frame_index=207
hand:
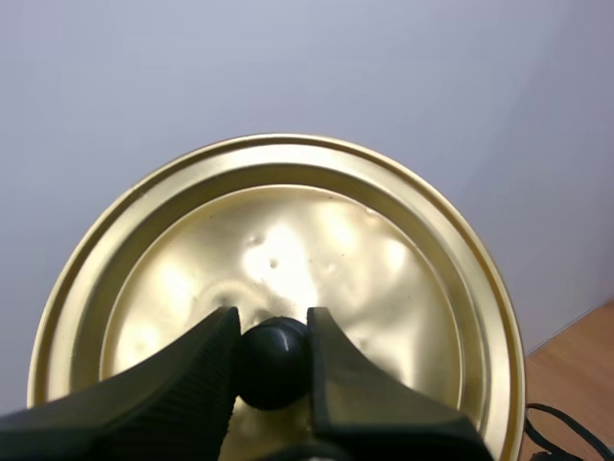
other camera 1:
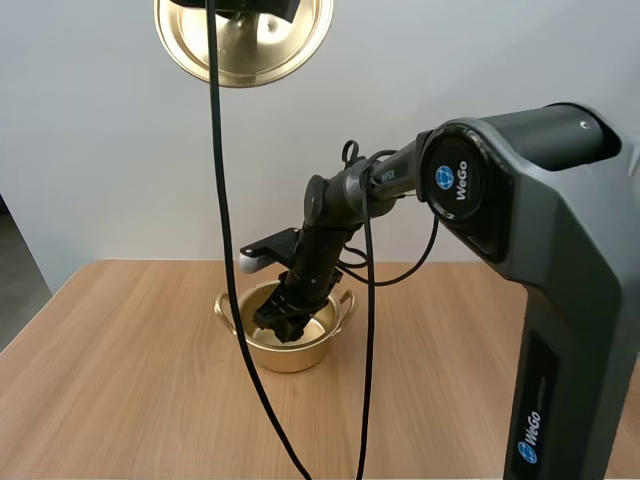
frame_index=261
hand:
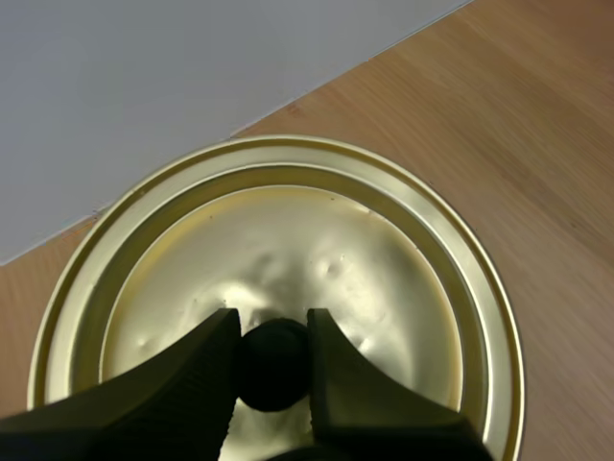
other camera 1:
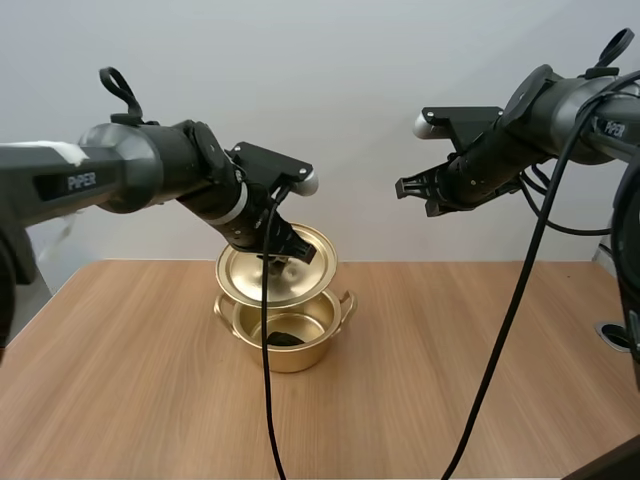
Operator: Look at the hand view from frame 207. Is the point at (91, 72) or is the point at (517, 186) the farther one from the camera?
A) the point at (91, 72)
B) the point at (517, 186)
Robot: B
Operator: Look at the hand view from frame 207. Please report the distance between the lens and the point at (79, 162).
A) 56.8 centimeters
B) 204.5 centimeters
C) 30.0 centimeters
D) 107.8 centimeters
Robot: C
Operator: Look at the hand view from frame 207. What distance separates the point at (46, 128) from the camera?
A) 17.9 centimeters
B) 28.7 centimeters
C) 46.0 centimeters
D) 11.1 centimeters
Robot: B
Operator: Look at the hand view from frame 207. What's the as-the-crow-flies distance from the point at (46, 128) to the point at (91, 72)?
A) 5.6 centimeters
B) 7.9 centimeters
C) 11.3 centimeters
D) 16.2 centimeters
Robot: A
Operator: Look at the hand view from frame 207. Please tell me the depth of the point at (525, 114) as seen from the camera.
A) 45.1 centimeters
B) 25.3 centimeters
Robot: A
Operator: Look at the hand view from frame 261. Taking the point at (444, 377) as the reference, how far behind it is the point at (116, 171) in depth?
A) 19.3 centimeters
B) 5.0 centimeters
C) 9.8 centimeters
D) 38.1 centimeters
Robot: A
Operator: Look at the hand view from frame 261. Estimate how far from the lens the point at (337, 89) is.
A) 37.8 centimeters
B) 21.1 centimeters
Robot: A
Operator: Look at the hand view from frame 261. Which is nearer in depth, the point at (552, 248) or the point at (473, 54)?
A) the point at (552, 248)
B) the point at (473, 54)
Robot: A
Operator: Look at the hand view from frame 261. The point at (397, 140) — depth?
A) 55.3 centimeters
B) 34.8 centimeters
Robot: B
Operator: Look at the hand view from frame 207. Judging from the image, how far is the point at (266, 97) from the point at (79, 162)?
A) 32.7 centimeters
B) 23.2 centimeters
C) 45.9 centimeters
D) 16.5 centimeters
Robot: D
